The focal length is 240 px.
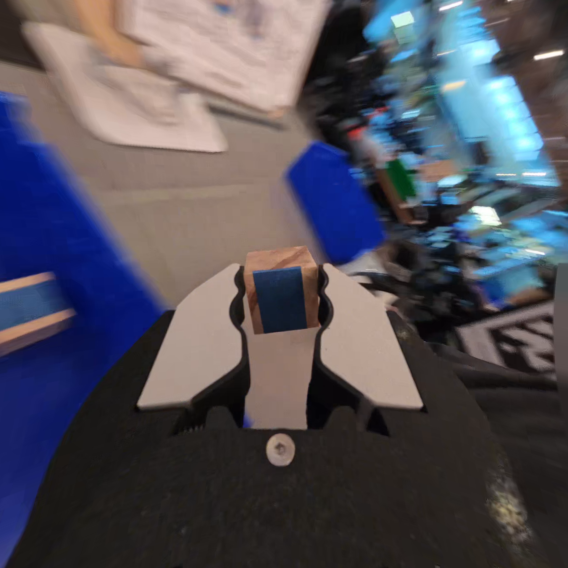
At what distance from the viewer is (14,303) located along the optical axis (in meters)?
0.161

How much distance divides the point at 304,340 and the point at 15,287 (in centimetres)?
35.3

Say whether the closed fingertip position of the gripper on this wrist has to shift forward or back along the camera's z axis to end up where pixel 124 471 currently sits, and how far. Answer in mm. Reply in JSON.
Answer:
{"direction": "back", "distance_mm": 97}

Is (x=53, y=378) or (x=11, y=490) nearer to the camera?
(x=11, y=490)

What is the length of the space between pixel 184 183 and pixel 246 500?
403mm

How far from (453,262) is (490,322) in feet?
10.968

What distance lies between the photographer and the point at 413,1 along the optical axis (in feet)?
12.386

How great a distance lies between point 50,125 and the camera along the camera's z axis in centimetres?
26.1

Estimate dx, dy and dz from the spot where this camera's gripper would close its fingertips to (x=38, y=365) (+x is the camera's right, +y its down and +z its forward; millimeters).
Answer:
(-190, 73, 42)

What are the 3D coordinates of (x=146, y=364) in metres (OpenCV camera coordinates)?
(-0.041, 0.024, 0.072)

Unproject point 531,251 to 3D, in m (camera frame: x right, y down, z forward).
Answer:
(3.965, -0.514, 3.818)

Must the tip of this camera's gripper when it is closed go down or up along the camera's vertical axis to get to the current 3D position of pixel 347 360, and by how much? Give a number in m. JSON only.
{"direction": "down", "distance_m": 0.033}

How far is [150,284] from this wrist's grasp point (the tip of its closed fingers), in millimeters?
199

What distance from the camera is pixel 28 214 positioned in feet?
0.611

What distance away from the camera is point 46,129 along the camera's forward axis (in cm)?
25.6

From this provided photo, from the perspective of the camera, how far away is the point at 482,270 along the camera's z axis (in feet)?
11.772

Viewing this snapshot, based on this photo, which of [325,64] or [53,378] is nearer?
[53,378]

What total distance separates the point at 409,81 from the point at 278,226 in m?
5.329

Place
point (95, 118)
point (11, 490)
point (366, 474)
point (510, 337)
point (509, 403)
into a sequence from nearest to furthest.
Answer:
point (366, 474) < point (11, 490) < point (95, 118) < point (509, 403) < point (510, 337)

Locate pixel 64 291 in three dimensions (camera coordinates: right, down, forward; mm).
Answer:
(-192, 7, 208)

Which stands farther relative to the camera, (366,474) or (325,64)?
(325,64)

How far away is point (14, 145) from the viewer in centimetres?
16.2

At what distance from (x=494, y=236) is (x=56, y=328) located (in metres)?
5.060

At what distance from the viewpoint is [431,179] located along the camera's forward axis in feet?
7.553

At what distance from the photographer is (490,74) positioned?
3708mm

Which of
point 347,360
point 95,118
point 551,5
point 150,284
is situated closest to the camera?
point 347,360

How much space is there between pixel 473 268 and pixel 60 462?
451.2 centimetres
